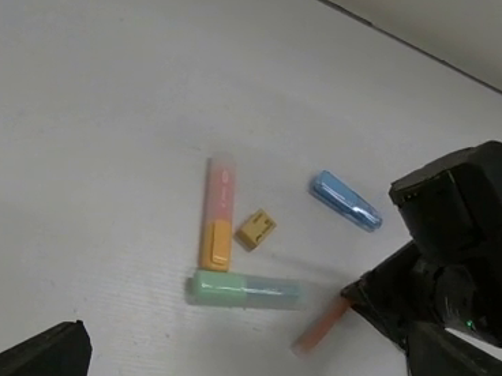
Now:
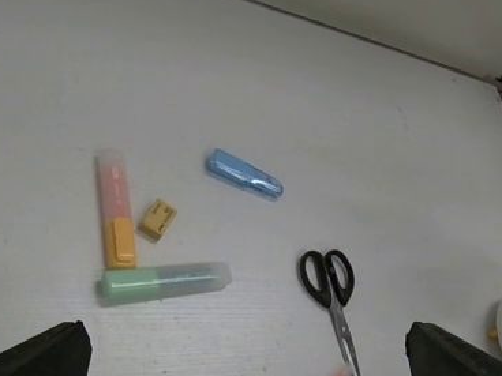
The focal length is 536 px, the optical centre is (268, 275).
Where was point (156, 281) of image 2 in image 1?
[244, 289]
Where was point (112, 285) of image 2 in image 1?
[202, 284]
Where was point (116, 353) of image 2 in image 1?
[193, 352]
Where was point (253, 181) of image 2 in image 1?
[354, 209]
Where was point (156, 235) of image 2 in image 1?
[252, 243]
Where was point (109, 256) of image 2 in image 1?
[205, 256]
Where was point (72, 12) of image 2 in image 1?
[213, 18]
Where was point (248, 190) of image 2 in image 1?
[348, 216]
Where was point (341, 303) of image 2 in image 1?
hidden
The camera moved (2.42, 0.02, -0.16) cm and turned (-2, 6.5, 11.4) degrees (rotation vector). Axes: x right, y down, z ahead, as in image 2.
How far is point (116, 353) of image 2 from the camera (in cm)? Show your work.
Same point in image 1: (193, 352)
Lens distortion: small
With the camera's turn undone = (193, 352) rotated by (2, -6.5, -11.4) degrees = (146, 354)
Disparity in x = 146 − 116 = 30 px
Pixels from centre = 146 − 268 = -122 px
Depth = (focal length × move right − pixels from centre × move ahead) / disparity = (536 × 2.42 − (-122) × (-0.16)) / 30 = (1297.12 − 19.52) / 30 = 1277.6 / 30 = 42.6 cm
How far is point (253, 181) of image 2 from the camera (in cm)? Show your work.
Same point in image 1: (354, 209)
Lens distortion: small
With the camera's turn undone = (354, 209) rotated by (2, -6.5, -11.4) degrees = (277, 181)
Disparity in x = 277 − 253 = 24 px
Pixels from centre = 277 − 268 = 9 px
Depth = (focal length × move right − pixels from centre × move ahead) / disparity = (536 × 2.42 − 9 × (-0.16)) / 24 = (1297.12 − (-1.44)) / 24 = 1298.56 / 24 = 54.1 cm
